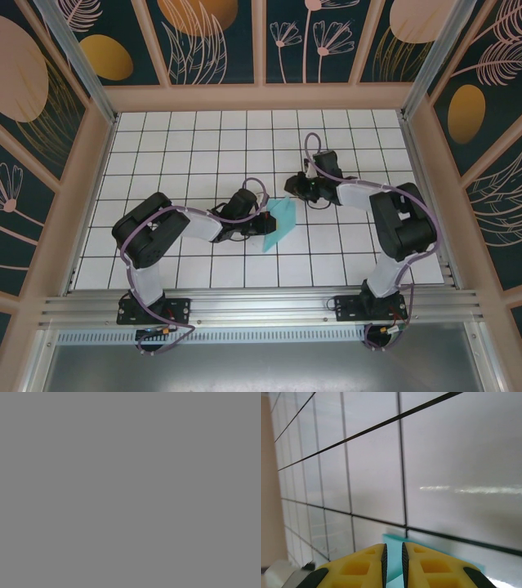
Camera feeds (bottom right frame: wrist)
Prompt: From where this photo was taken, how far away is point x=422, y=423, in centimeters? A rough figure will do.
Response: Depth: 13 cm.

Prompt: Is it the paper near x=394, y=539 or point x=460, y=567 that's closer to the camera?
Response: Point x=460, y=567 is nearer the lens.

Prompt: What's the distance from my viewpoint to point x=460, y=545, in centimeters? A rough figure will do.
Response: Roughly 11 cm.

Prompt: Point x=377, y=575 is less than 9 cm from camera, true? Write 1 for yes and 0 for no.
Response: 1

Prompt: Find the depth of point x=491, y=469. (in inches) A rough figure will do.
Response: I'd say 4 in.

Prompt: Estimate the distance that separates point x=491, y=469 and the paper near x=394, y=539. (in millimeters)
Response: Roughly 105 mm in a straight line.

